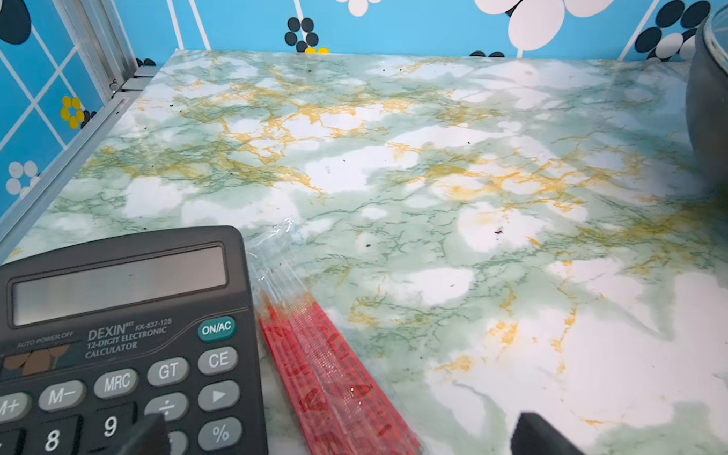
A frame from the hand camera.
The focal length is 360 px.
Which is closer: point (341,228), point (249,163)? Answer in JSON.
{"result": "point (341,228)"}
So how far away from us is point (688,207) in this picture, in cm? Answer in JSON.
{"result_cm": 27.3}
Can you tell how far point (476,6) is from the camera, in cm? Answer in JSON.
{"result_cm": 39.5}
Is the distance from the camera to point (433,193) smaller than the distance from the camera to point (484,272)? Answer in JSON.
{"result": false}
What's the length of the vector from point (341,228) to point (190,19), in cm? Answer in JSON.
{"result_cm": 32.3}
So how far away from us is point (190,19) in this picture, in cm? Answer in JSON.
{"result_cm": 39.1}
